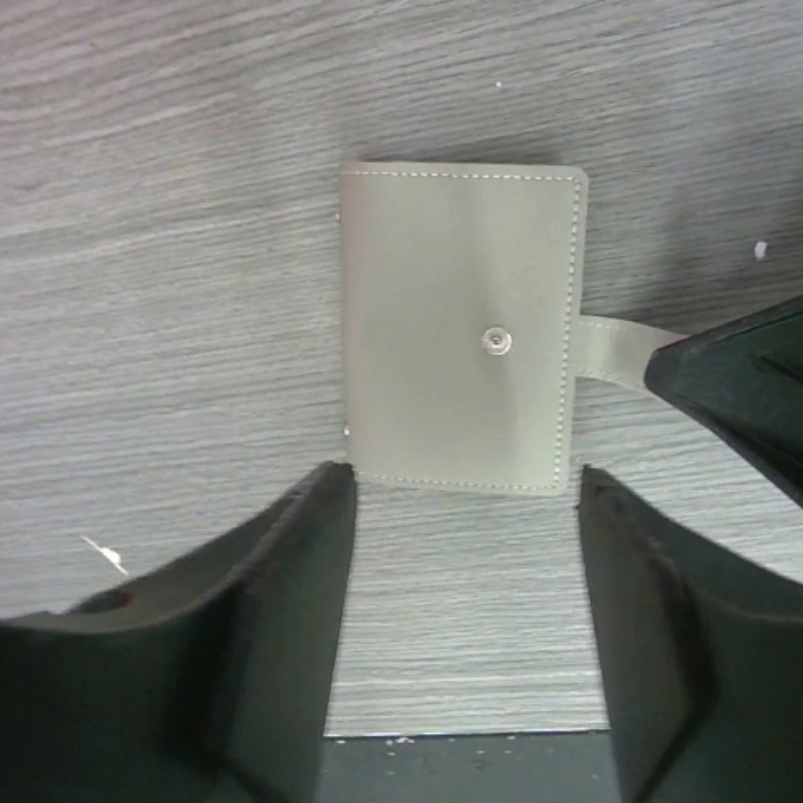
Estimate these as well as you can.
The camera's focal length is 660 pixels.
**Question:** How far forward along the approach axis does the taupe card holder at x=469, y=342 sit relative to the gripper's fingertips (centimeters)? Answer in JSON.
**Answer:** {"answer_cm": 6.8}

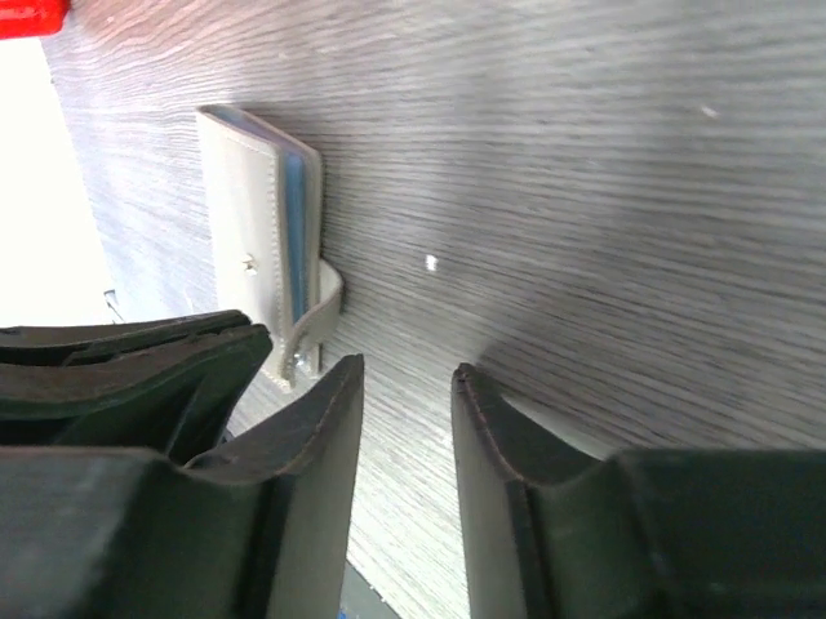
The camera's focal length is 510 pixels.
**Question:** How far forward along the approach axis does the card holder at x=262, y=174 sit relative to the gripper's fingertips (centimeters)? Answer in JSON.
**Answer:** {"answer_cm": 6.3}

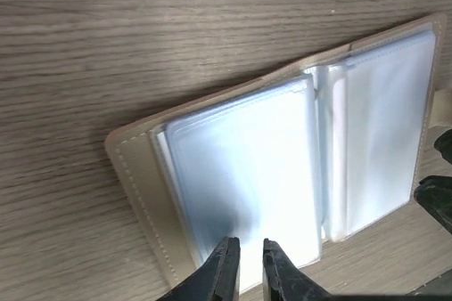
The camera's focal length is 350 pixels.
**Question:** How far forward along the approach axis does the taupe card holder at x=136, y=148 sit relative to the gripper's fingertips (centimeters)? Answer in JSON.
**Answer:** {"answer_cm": 0.8}

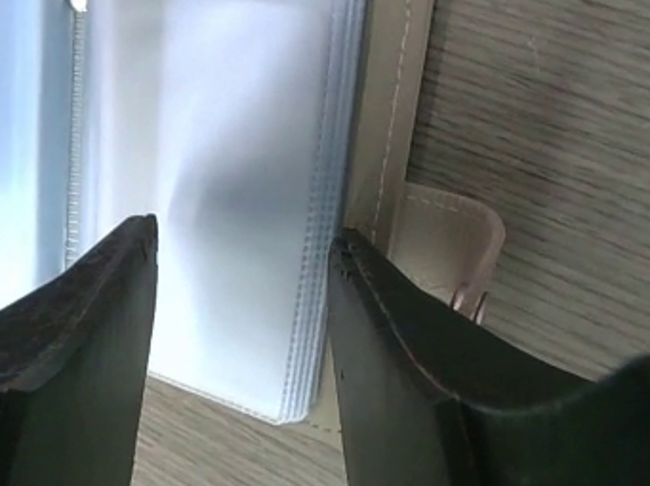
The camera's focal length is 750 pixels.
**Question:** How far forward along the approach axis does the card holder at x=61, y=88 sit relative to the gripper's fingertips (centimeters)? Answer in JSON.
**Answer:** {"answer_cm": 3.8}

